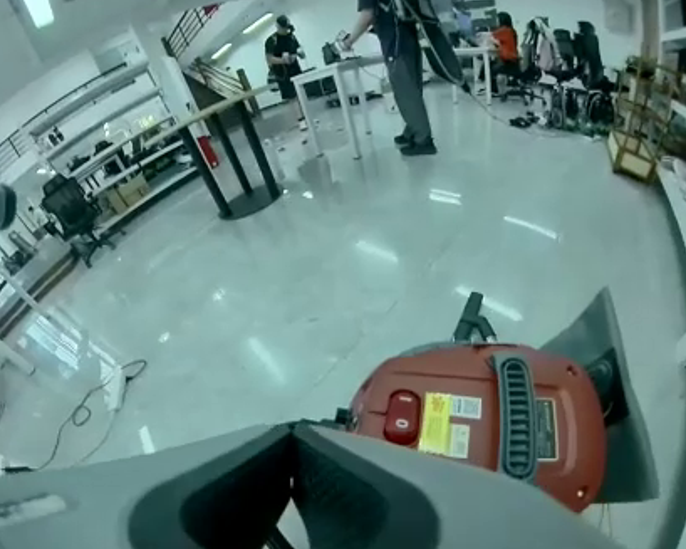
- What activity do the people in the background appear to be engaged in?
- They appear to be working at or standing near tables in a shared workspace.
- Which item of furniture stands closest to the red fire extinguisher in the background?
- The tall table with dark legs
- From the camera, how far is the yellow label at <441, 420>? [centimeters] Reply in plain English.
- The depth of the yellow label at <441, 420> is 22.2 cm.
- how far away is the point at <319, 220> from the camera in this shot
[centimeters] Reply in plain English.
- The depth at the point at <319, 220> is 144.9 cm.
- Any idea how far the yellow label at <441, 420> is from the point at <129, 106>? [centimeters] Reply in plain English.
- The point at <129, 106> lies at a distance from the yellow label at <441, 420> of about 442.3 cm.
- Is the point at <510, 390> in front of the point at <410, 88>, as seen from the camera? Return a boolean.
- True
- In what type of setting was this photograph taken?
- An indoor workshop or office
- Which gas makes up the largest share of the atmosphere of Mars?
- Carbon dioxide
